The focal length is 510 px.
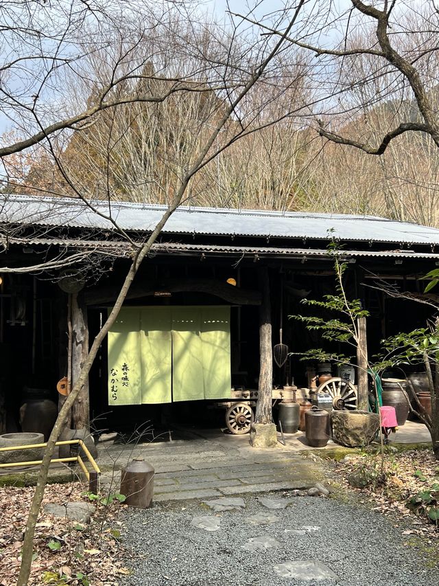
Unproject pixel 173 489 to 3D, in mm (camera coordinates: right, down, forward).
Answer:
(-571, 2457, 6336)

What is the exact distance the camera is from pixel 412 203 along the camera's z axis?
19.7 meters

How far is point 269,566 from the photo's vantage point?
432 centimetres

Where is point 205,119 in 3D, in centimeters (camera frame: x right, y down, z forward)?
(-13, -154, 450)

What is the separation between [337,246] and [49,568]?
20.3ft

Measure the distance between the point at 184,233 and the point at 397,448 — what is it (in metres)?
4.70

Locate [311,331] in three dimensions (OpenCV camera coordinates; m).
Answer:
(1.99, 0.83, 10.92)

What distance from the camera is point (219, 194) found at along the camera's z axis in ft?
62.1

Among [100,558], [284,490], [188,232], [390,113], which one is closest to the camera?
[100,558]

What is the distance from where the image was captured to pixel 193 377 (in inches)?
346

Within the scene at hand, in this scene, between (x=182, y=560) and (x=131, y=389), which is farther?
(x=131, y=389)

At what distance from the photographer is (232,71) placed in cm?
431

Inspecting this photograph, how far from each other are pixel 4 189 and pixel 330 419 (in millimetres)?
6217

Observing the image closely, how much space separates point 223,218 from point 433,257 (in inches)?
164

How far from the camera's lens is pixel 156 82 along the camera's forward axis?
7.71m

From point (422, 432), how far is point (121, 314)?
5885mm

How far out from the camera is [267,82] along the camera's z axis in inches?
181

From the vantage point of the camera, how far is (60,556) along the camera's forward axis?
4.07 m

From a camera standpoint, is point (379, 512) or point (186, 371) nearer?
point (379, 512)

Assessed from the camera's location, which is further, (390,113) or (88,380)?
(390,113)

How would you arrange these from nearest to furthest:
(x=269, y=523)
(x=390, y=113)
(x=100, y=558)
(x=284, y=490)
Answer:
(x=100, y=558), (x=269, y=523), (x=284, y=490), (x=390, y=113)

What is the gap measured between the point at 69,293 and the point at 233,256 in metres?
2.56

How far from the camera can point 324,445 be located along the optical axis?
323 inches
